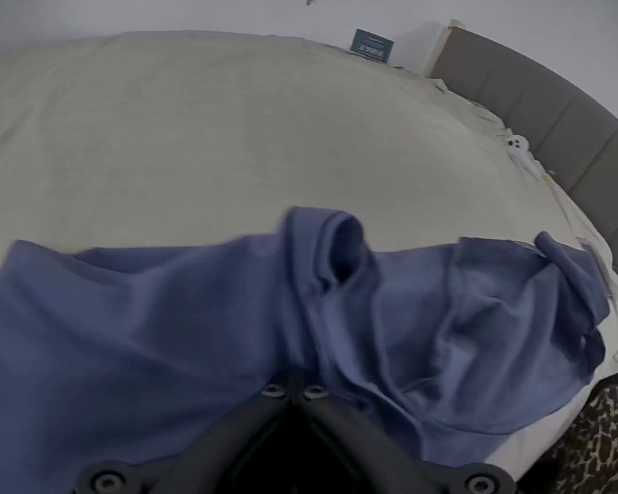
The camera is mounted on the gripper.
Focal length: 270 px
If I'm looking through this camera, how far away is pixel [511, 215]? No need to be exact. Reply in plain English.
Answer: The range from the camera to pixel [511, 215] is 32 cm.
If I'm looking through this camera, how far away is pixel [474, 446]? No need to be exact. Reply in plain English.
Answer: The range from the camera to pixel [474, 446] is 11 cm.
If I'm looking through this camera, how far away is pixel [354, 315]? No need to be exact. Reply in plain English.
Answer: The range from the camera to pixel [354, 315] is 13 cm.
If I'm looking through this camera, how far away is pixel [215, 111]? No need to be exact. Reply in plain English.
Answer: The range from the camera to pixel [215, 111] is 26 cm.
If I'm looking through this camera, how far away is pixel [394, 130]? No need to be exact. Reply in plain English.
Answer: The range from the camera to pixel [394, 130] is 36 cm.
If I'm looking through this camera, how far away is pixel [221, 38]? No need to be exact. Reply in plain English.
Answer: The range from the camera to pixel [221, 38] is 56 cm.
